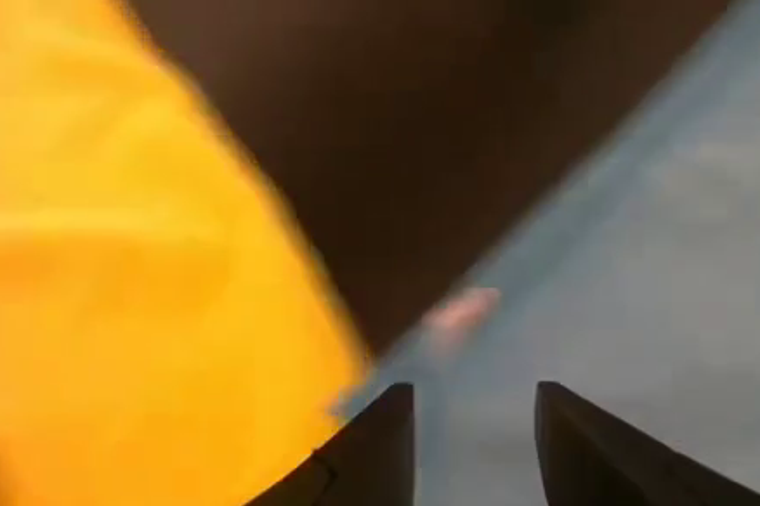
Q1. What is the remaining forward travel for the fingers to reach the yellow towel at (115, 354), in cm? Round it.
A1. 6

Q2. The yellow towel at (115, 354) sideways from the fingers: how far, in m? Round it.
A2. left: 0.11

